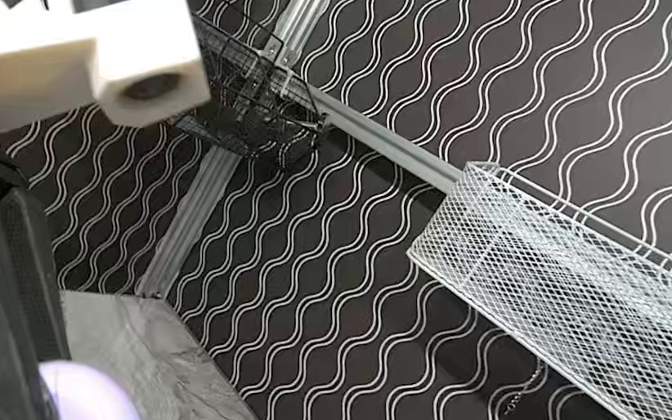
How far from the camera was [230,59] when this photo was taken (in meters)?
0.795

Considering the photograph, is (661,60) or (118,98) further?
(661,60)

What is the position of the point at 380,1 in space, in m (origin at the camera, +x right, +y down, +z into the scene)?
(0.054, -0.284, 0.841)

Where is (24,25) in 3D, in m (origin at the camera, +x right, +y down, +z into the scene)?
(-0.084, -0.047, 0.132)

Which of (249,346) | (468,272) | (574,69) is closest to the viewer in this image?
(468,272)

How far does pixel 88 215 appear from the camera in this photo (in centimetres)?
76.1

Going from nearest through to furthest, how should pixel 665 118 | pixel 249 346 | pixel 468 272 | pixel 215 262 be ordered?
pixel 468 272
pixel 665 118
pixel 249 346
pixel 215 262

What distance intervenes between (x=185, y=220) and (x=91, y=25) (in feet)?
2.637

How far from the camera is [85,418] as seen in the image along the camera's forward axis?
126mm

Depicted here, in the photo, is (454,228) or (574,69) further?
(574,69)

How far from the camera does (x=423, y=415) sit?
0.713 m

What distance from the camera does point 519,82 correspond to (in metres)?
0.739

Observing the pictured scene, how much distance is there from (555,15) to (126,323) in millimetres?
651

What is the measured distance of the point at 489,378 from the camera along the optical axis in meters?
0.693

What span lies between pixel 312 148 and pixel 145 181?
26.2 centimetres

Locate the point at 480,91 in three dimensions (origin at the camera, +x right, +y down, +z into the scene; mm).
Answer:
(164, -138, 757)

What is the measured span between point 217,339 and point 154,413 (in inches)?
9.92

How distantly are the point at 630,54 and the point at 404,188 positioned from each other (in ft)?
0.870

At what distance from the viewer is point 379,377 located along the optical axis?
0.745 metres

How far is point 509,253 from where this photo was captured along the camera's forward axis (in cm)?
57.8

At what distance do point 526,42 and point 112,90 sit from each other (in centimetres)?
68.3

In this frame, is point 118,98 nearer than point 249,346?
Yes

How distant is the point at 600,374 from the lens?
1.686 ft
